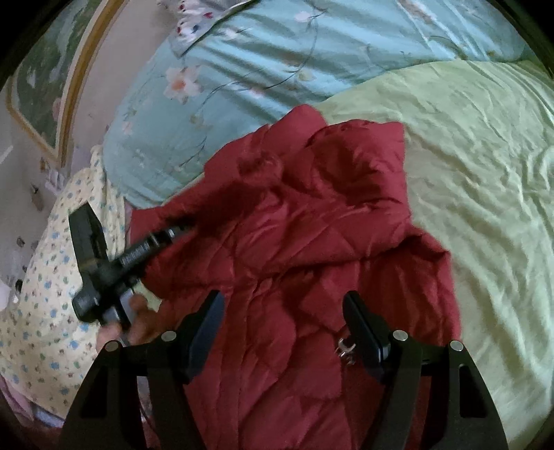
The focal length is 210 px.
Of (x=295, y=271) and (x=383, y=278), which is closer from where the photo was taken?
(x=383, y=278)

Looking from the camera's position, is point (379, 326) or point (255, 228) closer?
point (379, 326)

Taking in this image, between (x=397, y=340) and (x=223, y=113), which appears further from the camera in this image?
(x=223, y=113)

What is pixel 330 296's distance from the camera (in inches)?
7.00

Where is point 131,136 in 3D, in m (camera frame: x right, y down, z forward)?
(-0.434, -0.288, 0.455)

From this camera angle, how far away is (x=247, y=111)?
1.333 ft

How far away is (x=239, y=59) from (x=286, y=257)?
0.391 metres

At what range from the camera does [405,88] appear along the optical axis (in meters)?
0.253

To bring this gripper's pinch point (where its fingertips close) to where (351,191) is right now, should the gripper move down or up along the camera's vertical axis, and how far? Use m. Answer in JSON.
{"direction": "up", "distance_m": 0.084}

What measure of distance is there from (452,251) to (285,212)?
189mm

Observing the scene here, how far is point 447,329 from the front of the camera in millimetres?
91

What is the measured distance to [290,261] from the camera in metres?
0.205

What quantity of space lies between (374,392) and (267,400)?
9.8cm

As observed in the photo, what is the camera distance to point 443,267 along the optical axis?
12.2 cm

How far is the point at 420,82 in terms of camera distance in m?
0.238

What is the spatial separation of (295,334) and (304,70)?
436 millimetres

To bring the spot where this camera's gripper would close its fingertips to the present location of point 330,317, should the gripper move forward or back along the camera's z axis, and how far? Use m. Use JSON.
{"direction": "forward", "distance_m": 0.040}

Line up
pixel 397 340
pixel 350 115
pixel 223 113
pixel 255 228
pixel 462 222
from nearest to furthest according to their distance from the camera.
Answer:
1. pixel 397 340
2. pixel 462 222
3. pixel 255 228
4. pixel 350 115
5. pixel 223 113

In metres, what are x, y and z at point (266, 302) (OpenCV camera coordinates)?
(-0.015, 0.073, 0.224)

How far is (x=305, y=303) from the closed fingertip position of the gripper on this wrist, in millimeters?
66

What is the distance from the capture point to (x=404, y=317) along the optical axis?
12.1 cm

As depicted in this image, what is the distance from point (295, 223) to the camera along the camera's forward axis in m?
0.231

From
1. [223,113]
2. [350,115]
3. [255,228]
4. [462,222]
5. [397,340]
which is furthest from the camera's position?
[223,113]

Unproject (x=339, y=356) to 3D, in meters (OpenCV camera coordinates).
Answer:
(0.048, 0.097, 0.148)

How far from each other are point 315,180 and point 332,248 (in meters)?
0.098

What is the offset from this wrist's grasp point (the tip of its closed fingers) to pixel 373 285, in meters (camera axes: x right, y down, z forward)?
(0.075, 0.005, 0.033)

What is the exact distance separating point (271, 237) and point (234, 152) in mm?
233
